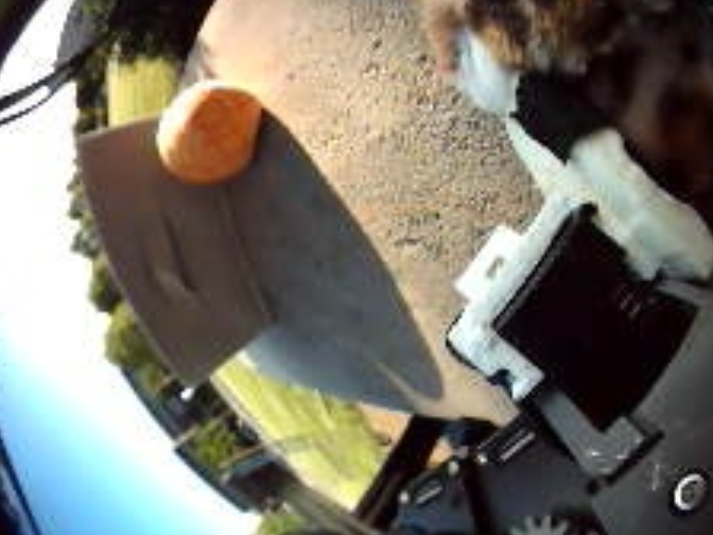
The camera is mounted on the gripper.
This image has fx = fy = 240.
**Tell me the distance from the viewpoint to point 412,109.**
11.9cm

**Need to know if point 303,154 is further from the camera than point 396,431. True or false?**
False

**What's the range from the camera to point 211,227?**
28.0cm

**So which is further, point 424,348 or point 354,128?**
Point 424,348

**Is the separation between point 262,78 and the camera under 30cm? True or false?**
True

**Can you estimate how far point 424,348 is from point 412,109?**
18.4cm

